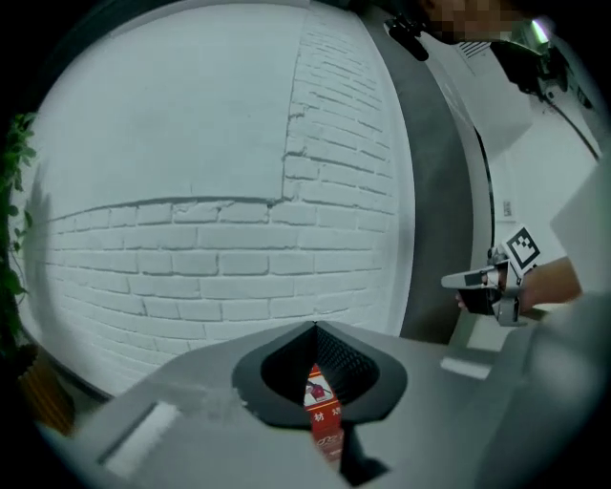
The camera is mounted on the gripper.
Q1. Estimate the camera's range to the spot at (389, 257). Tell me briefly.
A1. Roughly 45.3 cm.

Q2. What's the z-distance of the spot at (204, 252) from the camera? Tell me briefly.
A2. I'd say 29.8 cm.

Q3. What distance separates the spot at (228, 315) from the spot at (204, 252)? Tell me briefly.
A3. They're about 17.1 cm apart.

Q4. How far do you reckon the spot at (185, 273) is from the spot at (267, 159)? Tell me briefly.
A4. roughly 34.6 cm

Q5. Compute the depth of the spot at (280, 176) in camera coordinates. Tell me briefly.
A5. Maybe 33.1 cm.

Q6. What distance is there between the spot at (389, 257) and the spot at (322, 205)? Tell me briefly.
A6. Approximately 29.1 cm.

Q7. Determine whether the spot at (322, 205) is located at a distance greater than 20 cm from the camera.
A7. Yes

